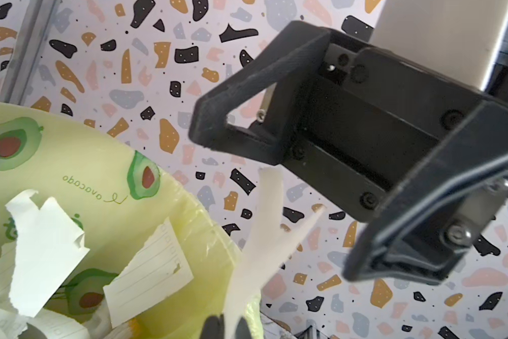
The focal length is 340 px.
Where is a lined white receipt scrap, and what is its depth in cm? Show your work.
Location: (155, 274)
Edge pixels: (105, 297), (181, 249)
Span in pixels = sqrt((181 - 105)^2 + (297 - 249)^2) = 90 px
Real span ≈ 6.7 cm
Depth = focal length * real span / span in pixels = 340 * 6.7 / 90 = 25.3 cm
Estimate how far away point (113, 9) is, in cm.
55.4
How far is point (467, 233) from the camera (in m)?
0.110
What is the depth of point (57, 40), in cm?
58.3
